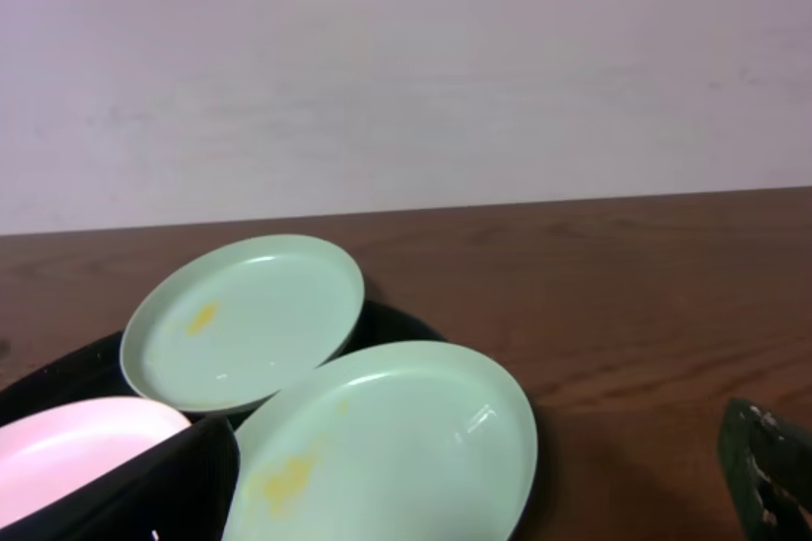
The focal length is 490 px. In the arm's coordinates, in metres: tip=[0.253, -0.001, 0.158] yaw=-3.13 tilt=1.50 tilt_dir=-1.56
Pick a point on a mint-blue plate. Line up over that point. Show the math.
Mint-blue plate: at (244, 319)
Going straight down, the gripper lands: below the image
Gap right in the image: about -0.190 m
Gap up in the image: about 0.259 m
Image right, in the arm's axes = (cos(yaw), sin(yaw)) = (cos(-3.13), sin(-3.13)) = (-1.000, -0.012)
Image up, in the arm's axes = (-sin(yaw), cos(yaw)) = (0.012, -1.000)
Move = gap right * image right + gap up * image up = -0.190 * (-1.000, -0.012) + 0.259 * (0.012, -1.000) = (0.193, -0.257) m
Target = tip + move = (0.253, -0.001) + (0.193, -0.257) = (0.446, -0.258) m
Distance to move = sqrt(0.193^2 + (-0.257)^2) = 0.321 m
Lined up before moving (within 0.02 m)? 0.321 >= 0.02, so no
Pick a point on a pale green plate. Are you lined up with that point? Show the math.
Pale green plate: at (387, 436)
Going straight down, the gripper lands: below the image
Gap right in the image: about -0.058 m
Gap up in the image: about 0.144 m
Image right, in the arm's axes = (cos(yaw), sin(yaw)) = (cos(-3.13), sin(-3.13)) = (-1.000, -0.012)
Image up, in the arm's axes = (-sin(yaw), cos(yaw)) = (0.012, -1.000)
Move = gap right * image right + gap up * image up = -0.058 * (-1.000, -0.012) + 0.144 * (0.012, -1.000) = (0.060, -0.143) m
Target = tip + move = (0.253, -0.001) + (0.060, -0.143) = (0.313, -0.144) m
Distance to move = sqrt(0.060^2 + (-0.143)^2) = 0.155 m
Lined up (within 0.02 m)? 0.155 >= 0.02, so no
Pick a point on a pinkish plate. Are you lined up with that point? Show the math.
Pinkish plate: at (62, 450)
Going straight down, the gripper lands: below the image
Gap right in the image: about -0.264 m
Gap up in the image: about 0.144 m
Image right, in the arm's axes = (cos(yaw), sin(yaw)) = (cos(-3.13), sin(-3.13)) = (-1.000, -0.012)
Image up, in the arm's axes = (-sin(yaw), cos(yaw)) = (0.012, -1.000)
Move = gap right * image right + gap up * image up = -0.264 * (-1.000, -0.012) + 0.144 * (0.012, -1.000) = (0.266, -0.141) m
Target = tip + move = (0.253, -0.001) + (0.266, -0.141) = (0.519, -0.142) m
Distance to move = sqrt(0.266^2 + (-0.141)^2) = 0.301 m
Lined up (within 0.02 m)? 0.301 >= 0.02, so no
